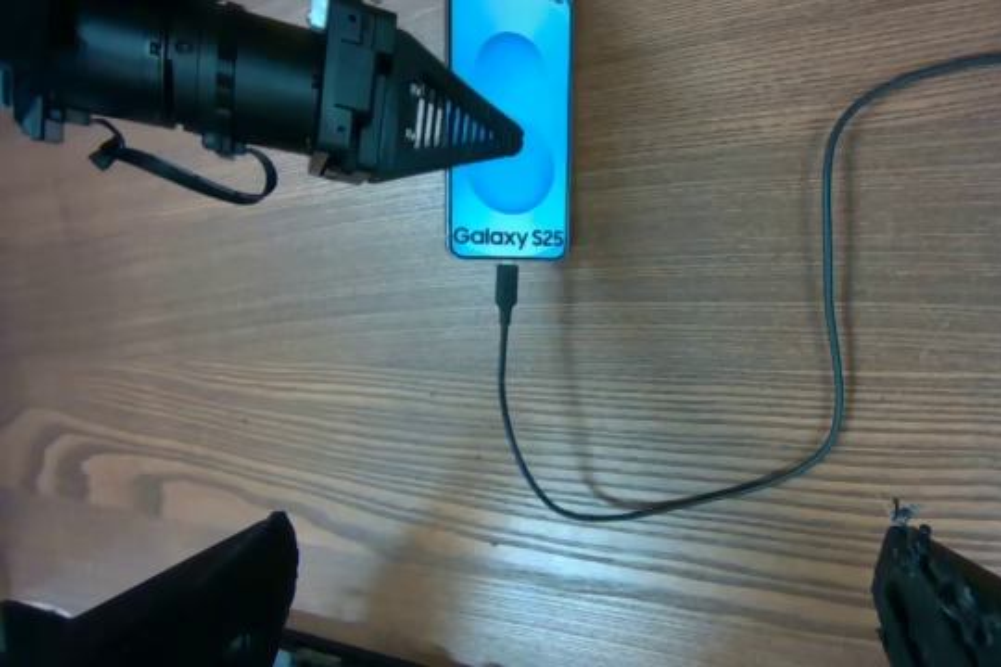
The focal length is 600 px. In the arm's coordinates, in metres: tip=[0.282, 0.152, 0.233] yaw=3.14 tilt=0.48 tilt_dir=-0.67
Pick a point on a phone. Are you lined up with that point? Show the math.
Phone: at (508, 206)
Where the gripper would land: (765, 339)
Error right in the image ≈ -0.144 m
Error up in the image ≈ 0.071 m
Image right, in the arm's axes = (cos(yaw), sin(yaw)) = (cos(3.14), sin(3.14)) = (-1.000, 0.002)
Image up, in the arm's axes = (-sin(yaw), cos(yaw)) = (-0.002, -1.000)
Move = error right · image right + error up · image up = -0.144 · (-1.000, 0.002) + 0.071 · (-0.002, -1.000) = (0.144, -0.071) m
New position = tip + move = (0.282, 0.152) + (0.144, -0.071) = (0.426, 0.081) m
Length of the move = √(0.144² + (-0.071)²) = 0.161 m
Lined up (within 0.02 m)? 0.161 ≥ 0.02, so no
